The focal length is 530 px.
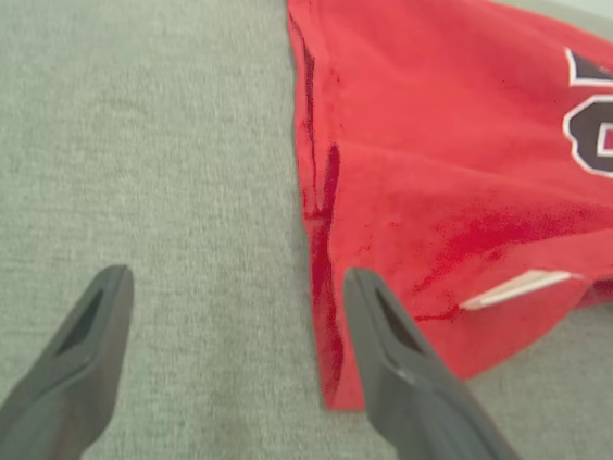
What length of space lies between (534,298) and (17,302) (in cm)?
16.0

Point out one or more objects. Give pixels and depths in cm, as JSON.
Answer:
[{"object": "jersey", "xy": [447, 125], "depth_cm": 25.8}]

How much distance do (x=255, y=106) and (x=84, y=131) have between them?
73 millimetres

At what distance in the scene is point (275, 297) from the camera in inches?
6.78

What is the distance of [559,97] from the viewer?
0.29 meters

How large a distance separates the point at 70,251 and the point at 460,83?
0.22 meters

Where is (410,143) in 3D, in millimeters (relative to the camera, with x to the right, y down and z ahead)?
(43, -38, 239)

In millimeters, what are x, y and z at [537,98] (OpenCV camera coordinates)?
(116, -67, 292)

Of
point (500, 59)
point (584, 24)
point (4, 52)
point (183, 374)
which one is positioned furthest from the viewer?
point (584, 24)

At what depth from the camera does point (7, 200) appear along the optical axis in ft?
0.51

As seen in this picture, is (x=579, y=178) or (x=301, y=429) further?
(x=579, y=178)

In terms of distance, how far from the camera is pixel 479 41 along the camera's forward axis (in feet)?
0.96

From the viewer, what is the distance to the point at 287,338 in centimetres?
16.5

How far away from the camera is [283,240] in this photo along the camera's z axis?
186 mm

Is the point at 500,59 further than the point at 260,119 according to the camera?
Yes

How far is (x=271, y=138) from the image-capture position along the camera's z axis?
0.21 m

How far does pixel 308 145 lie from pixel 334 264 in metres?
0.06

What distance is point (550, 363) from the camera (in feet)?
0.67
